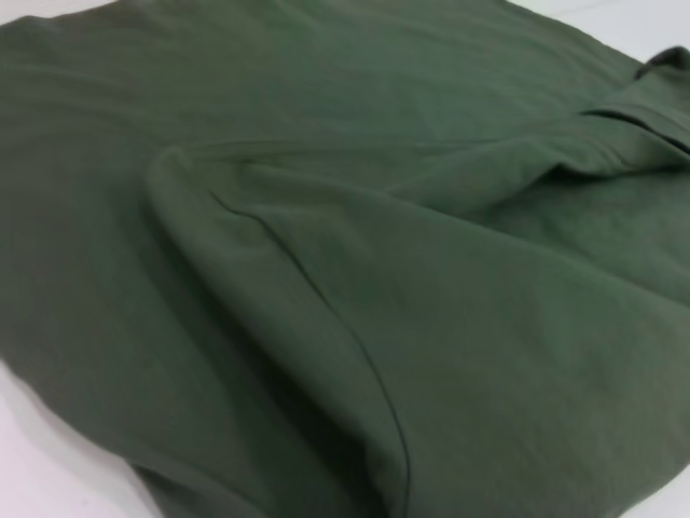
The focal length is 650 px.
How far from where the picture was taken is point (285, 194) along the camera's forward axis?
32.5 cm

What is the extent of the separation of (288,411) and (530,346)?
10.9 centimetres

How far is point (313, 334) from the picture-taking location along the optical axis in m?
0.260

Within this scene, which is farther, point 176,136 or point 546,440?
point 176,136

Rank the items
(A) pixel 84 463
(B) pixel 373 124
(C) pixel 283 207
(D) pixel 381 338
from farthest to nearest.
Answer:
1. (B) pixel 373 124
2. (C) pixel 283 207
3. (D) pixel 381 338
4. (A) pixel 84 463

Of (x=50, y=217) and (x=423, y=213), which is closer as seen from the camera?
(x=50, y=217)

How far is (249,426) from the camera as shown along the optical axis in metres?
0.227

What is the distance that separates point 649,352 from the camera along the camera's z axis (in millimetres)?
285

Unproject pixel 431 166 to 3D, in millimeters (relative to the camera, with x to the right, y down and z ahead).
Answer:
(53, -55, 371)

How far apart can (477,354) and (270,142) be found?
0.165 metres

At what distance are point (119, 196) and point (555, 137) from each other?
0.265 m

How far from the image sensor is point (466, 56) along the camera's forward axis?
1.591 ft

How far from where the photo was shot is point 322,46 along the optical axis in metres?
0.452

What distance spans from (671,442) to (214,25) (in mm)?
367

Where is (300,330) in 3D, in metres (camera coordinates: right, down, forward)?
(-0.015, 0.027, 0.260)

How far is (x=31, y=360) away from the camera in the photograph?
235 mm

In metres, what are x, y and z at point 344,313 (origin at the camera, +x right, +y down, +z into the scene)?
(0.003, 0.021, 0.272)

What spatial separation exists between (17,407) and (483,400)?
0.166 metres

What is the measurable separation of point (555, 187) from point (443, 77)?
0.126 m

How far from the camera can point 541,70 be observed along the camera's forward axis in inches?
19.09

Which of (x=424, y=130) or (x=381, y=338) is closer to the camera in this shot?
(x=381, y=338)

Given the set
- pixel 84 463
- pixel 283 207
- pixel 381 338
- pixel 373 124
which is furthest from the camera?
pixel 373 124

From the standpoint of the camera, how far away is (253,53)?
42.8cm
